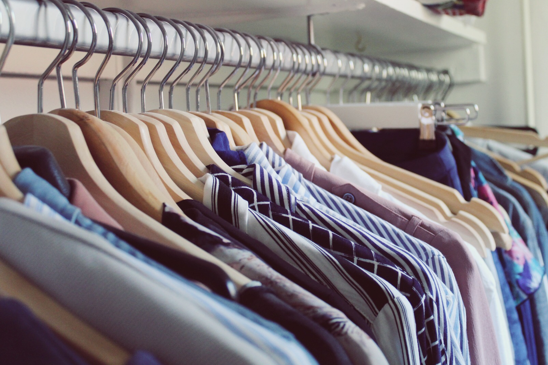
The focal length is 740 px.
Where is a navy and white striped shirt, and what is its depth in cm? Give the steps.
Pixel: (370, 225)
Opposite edges: (250, 145), (464, 307)
Size in the image = √((464 − 250)² + (307 − 145)²) = 268 px
Real size ≈ 29.2 cm
Distance = focal length × real size / size in the image = 740 × 29.2 / 268 = 80.6 cm
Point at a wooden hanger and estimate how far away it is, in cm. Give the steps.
Pixel: (96, 182)
Opposite edges: (13, 118), (239, 286)
Size in the image = √((239 − 13)² + (286 − 118)²) = 282 px
Real size ≈ 25.3 cm
Distance = focal length × real size / size in the image = 740 × 25.3 / 282 = 66.4 cm
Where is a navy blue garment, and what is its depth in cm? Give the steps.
Pixel: (267, 256)
Opposite edges: (178, 203), (375, 339)
Size in the image = √((375 − 178)² + (339 − 203)²) = 239 px
Real size ≈ 21.0 cm
Distance = focal length × real size / size in the image = 740 × 21.0 / 239 = 65.0 cm
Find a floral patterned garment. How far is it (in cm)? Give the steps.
Pixel: (519, 251)
Opposite edges: (455, 125), (532, 293)
Size in the image = √((532 − 455)² + (293 − 125)²) = 185 px
Real size ≈ 24.4 cm
Distance = focal length × real size / size in the image = 740 × 24.4 / 185 = 97.6 cm
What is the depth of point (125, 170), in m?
0.688
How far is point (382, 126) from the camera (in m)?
1.167
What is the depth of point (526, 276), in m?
0.974
